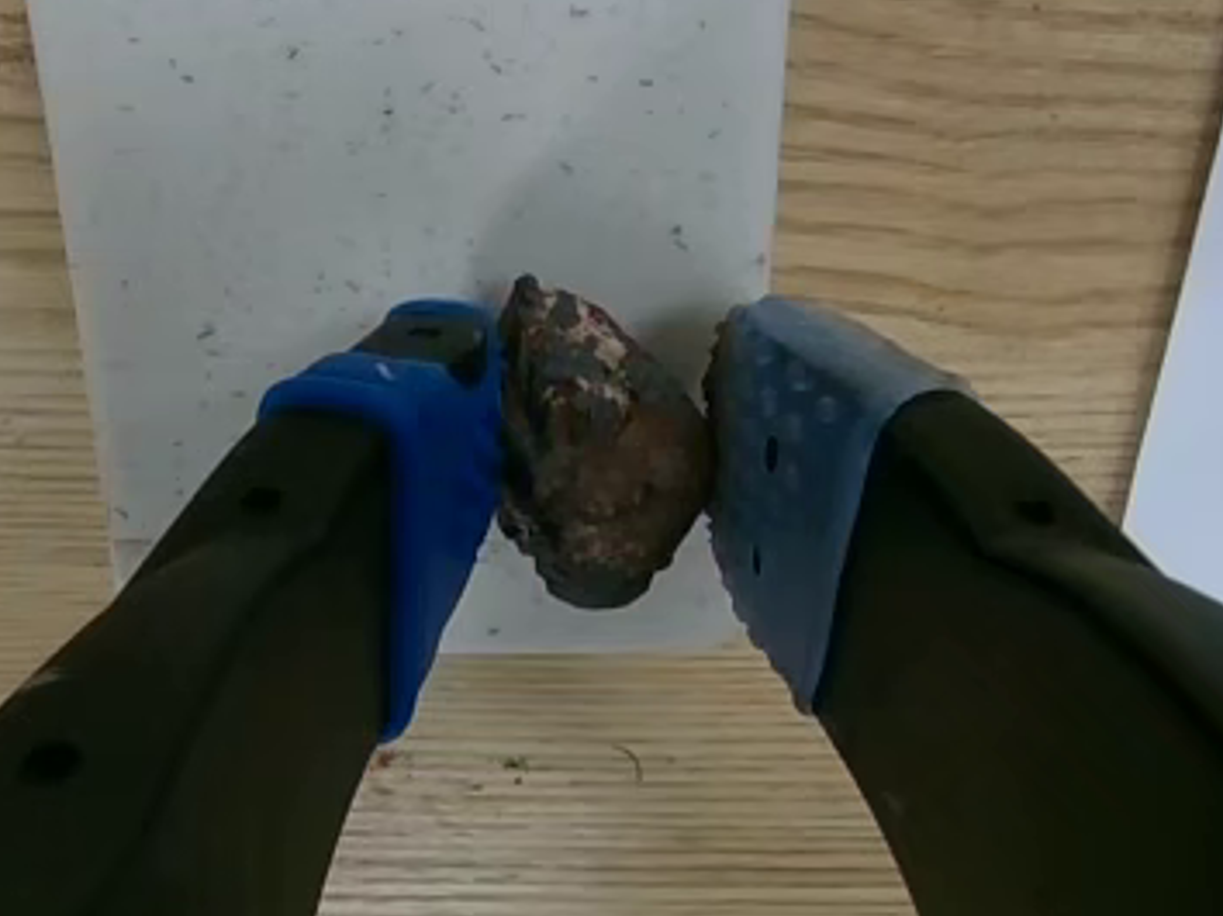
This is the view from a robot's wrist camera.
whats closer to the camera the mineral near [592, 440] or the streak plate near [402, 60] the streak plate
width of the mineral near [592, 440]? roughly 2.1 cm
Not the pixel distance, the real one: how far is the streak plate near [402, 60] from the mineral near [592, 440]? roughly 4.4 cm
